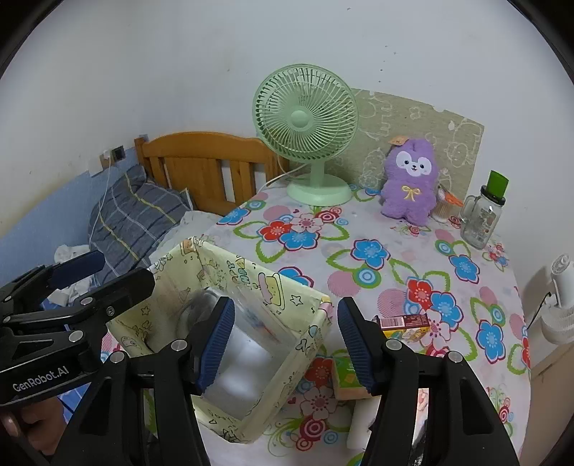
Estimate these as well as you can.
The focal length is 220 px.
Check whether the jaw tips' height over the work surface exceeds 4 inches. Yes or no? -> yes
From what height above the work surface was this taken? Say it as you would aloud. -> ten inches
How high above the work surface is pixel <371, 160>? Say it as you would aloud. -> three inches
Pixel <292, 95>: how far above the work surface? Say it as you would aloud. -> ten inches
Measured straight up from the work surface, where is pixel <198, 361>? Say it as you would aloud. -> seven inches
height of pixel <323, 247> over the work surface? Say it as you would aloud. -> zero inches
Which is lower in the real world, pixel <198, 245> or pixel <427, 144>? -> pixel <198, 245>
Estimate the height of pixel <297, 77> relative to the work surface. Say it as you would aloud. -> twelve inches
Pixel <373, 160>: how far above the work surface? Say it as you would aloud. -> three inches
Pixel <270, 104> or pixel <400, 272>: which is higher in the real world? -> pixel <270, 104>
